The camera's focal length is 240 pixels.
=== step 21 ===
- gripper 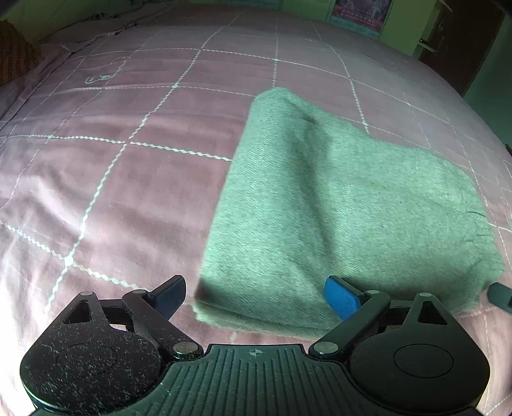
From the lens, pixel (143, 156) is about 230 mm away.
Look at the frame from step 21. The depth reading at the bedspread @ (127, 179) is 212 mm.
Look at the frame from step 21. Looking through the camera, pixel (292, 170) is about 202 mm away.
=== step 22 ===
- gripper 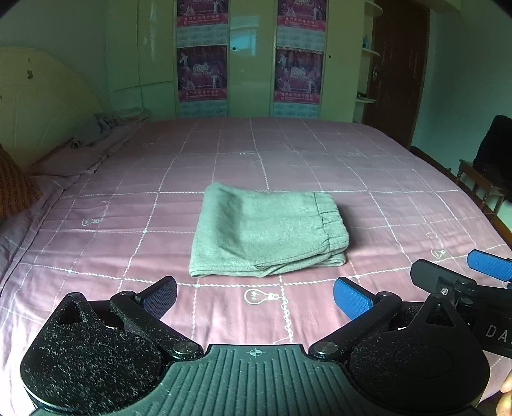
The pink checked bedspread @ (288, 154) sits 857 mm from the camera.
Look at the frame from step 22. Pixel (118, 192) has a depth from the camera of 635 mm.
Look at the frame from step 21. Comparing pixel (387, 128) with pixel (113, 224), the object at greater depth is pixel (387, 128).
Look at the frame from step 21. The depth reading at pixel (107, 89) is 303 mm.
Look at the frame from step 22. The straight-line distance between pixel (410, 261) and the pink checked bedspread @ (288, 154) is 575 mm.
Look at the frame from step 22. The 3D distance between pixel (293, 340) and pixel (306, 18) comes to 1975 mm.
